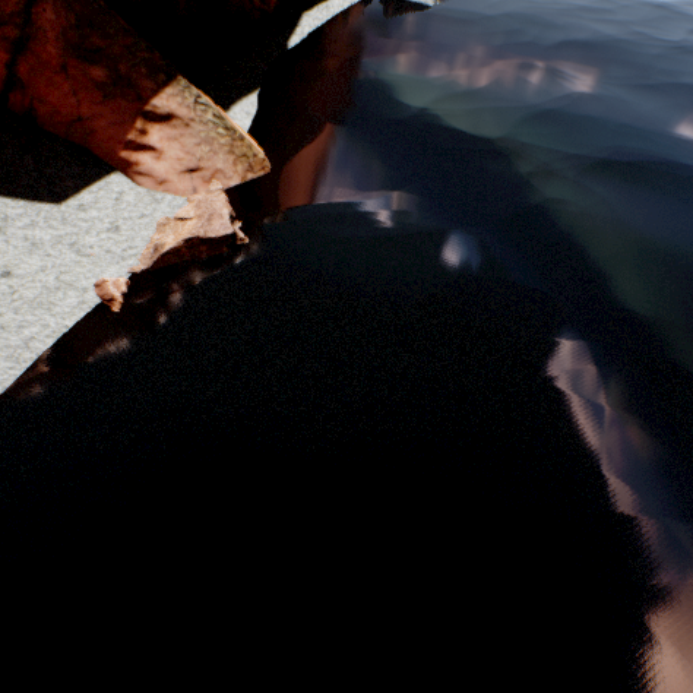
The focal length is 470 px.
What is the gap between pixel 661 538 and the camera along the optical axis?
24.0 ft

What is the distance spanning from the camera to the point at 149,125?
12082 mm

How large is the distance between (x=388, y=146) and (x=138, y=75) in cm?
708

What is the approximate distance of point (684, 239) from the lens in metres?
12.5

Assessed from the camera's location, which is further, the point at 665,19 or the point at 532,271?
the point at 665,19

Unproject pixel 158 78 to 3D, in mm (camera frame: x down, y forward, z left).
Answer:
(-7106, 12629, 4993)

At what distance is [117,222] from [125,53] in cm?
512

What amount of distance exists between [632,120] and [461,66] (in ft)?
21.7

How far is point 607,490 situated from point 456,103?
553 inches

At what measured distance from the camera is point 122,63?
1232 cm

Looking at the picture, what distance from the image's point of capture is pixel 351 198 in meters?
12.6

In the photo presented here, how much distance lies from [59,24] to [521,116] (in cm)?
1382

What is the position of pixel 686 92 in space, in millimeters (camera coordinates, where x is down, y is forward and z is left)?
(-9901, 18672, -13283)

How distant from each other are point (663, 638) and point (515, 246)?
27.8 feet

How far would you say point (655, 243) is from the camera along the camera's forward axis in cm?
1227

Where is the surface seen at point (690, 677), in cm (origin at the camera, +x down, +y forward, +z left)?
(442, 612, -459)

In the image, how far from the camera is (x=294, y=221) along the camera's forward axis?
11804mm

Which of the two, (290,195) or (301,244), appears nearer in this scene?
(301,244)

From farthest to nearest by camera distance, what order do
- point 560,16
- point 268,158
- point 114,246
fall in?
point 560,16 → point 268,158 → point 114,246

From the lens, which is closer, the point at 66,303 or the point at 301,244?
the point at 66,303

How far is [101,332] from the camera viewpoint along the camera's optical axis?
30.1 ft

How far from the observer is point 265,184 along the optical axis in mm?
12747

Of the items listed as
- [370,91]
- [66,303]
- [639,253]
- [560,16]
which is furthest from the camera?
[560,16]
